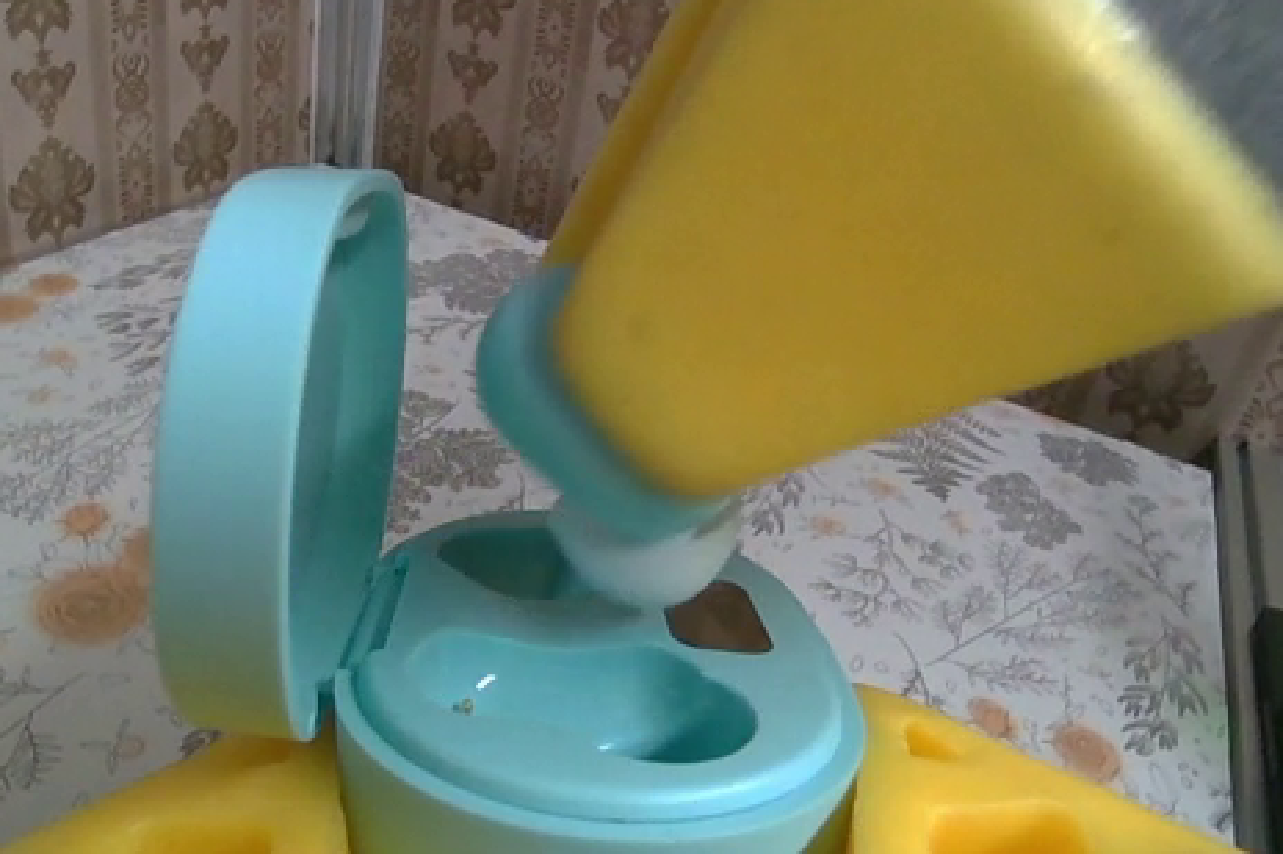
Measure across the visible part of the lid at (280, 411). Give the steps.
True size ≈ 3.6 cm
Opposite edges: (240, 732), (311, 170)
Size in pixels = √((311 − 240)² + (732 − 170)²) = 566 px
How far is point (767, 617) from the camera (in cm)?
9.1
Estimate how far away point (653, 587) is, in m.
0.084
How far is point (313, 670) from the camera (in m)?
0.075
